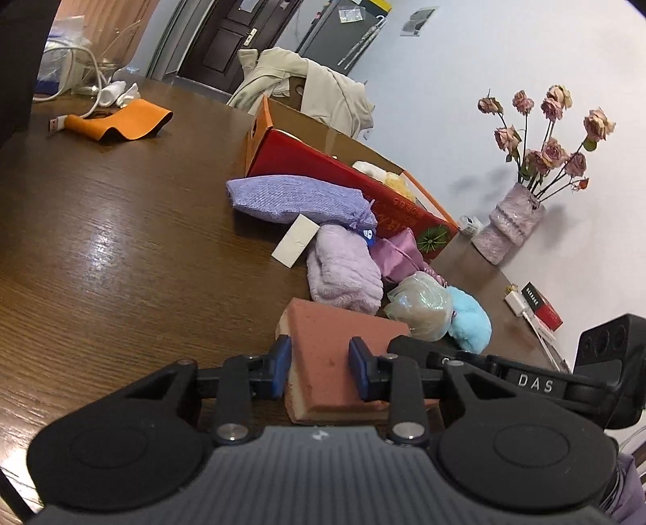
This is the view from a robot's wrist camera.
In this image, which is closer: the point at (x=182, y=37) or the point at (x=349, y=34)?
[a] the point at (x=349, y=34)
[b] the point at (x=182, y=37)
a

In this picture, how far from the camera is the point at (x=97, y=286)?
[a] 2.1 inches
[b] 8.9 inches
[c] 3.4 inches
[d] 5.5 inches
d

As seen in the photo, which lies farther from the camera: the point at (x=508, y=159) or the point at (x=459, y=51)?
[a] the point at (x=508, y=159)
[b] the point at (x=459, y=51)
b

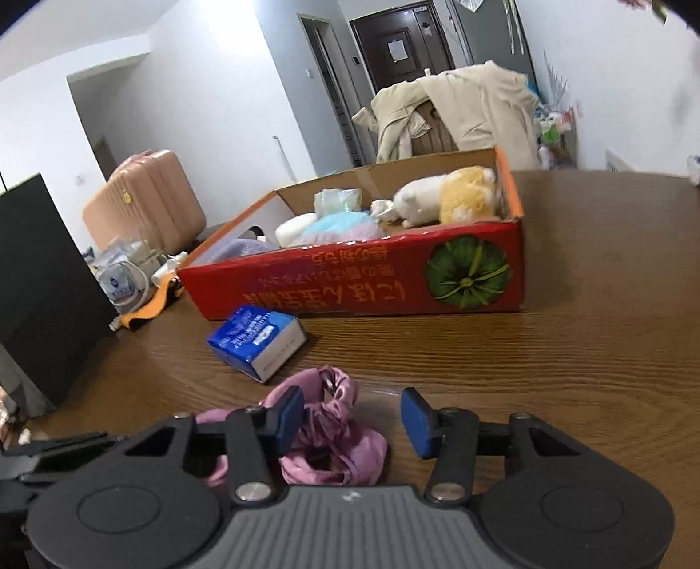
In this image, which is closer: the point at (x=582, y=333) or the point at (x=481, y=154)?
[a] the point at (x=481, y=154)
[b] the point at (x=582, y=333)
b

In this picture, how far from the camera is the point at (x=399, y=390)?
[a] 7.6 inches
[b] 3.5 inches
[c] 16.5 inches
a

As seen in the photo, which lies farther from the camera: the point at (x=365, y=143) or the point at (x=78, y=260)?
[a] the point at (x=365, y=143)
[b] the point at (x=78, y=260)
a

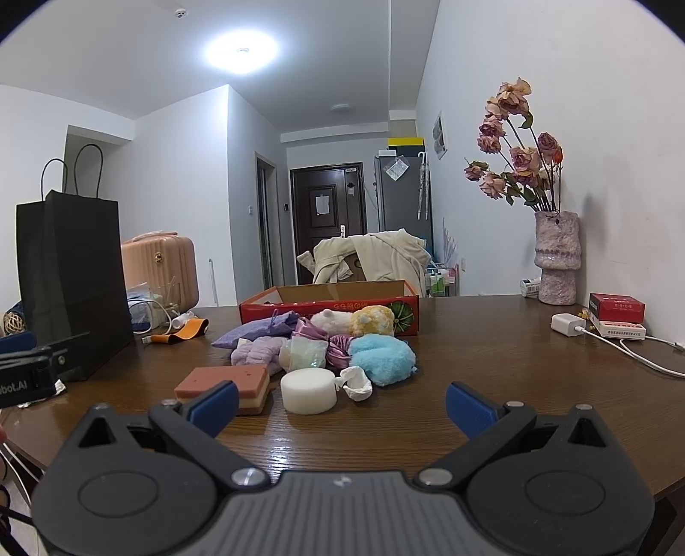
In this image, which is closer: the point at (x=91, y=309) or the point at (x=237, y=141)?
[a] the point at (x=237, y=141)
[b] the point at (x=91, y=309)
b

In this picture, how far from the camera is the point at (x=377, y=158)?
[a] 121.1 inches
[b] 80.9 inches
a

As seen in the photo, which lies farther from the camera: the point at (x=164, y=78) or the point at (x=292, y=181)?
[a] the point at (x=164, y=78)
[b] the point at (x=292, y=181)
b

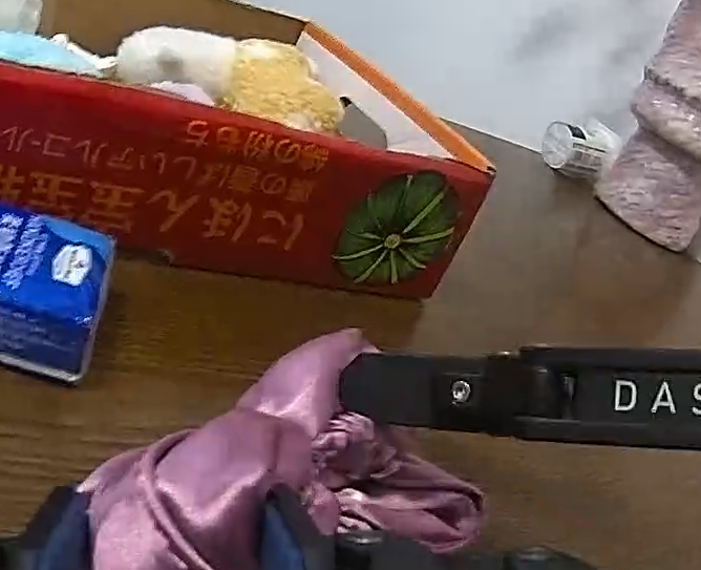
In this image, which is closer: the point at (x=659, y=215) or the point at (x=289, y=39)?
[a] the point at (x=659, y=215)
[b] the point at (x=289, y=39)
b

In this picture, how far from the camera is the point at (x=58, y=231)?
[a] 2.7 inches
[b] 9.4 inches
[c] 5.0 inches
b

As seen in the photo, which lies farther from the camera: the point at (x=487, y=550) or the point at (x=67, y=426)?
[a] the point at (x=67, y=426)
[b] the point at (x=487, y=550)
b

